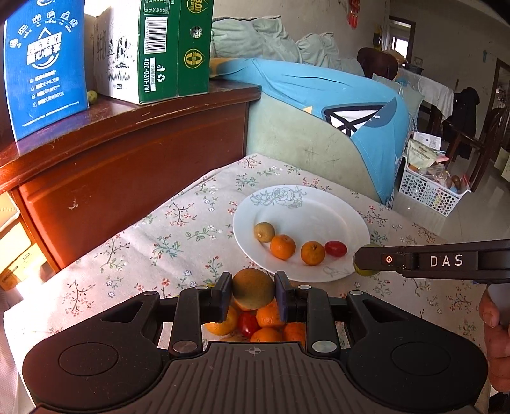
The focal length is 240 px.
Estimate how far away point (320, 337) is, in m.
0.07
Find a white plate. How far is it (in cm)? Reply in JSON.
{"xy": [303, 213], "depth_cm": 37.6}
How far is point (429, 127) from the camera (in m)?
1.99
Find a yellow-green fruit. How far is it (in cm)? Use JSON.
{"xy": [362, 273], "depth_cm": 18.5}
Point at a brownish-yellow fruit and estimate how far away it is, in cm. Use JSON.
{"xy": [252, 286], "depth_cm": 13.8}
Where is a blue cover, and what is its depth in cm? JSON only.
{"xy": [363, 108], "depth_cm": 34.5}
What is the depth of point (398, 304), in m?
0.26
